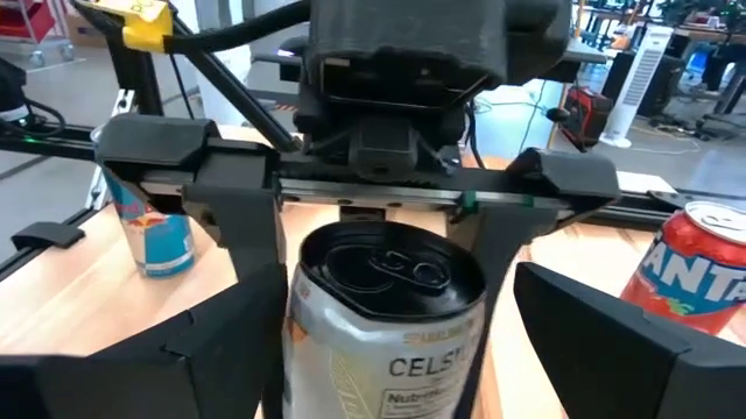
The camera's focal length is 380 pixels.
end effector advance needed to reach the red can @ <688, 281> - 13.8 cm
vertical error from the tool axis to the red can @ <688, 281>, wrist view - down: 8.5 cm
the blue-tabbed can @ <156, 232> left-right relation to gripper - left
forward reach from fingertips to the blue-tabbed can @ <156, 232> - 19.5 cm
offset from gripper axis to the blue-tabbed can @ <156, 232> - left: 19.2 cm, down: 7.2 cm
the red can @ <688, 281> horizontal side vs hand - right
